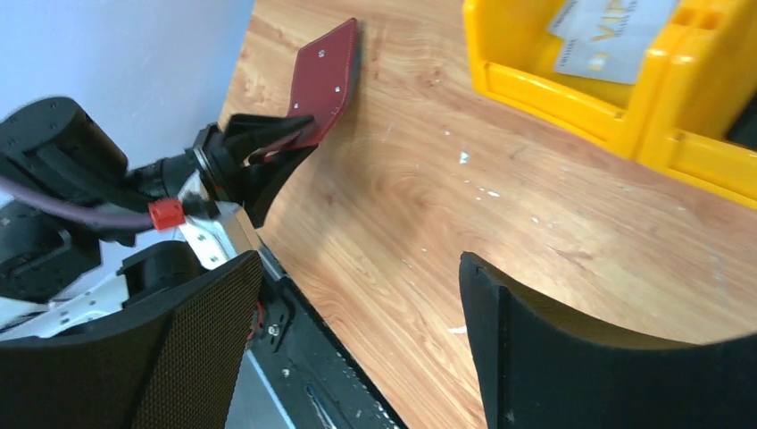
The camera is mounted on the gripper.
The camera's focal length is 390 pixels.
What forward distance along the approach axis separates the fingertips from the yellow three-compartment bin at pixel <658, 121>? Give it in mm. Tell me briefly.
69 millimeters along the approach axis.
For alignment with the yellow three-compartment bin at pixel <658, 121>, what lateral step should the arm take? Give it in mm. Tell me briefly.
Something like 140 millimeters to the right.
